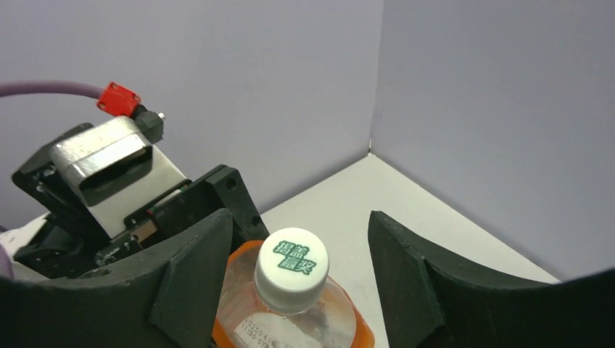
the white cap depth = 12.5 cm
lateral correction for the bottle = Left 0.4 cm
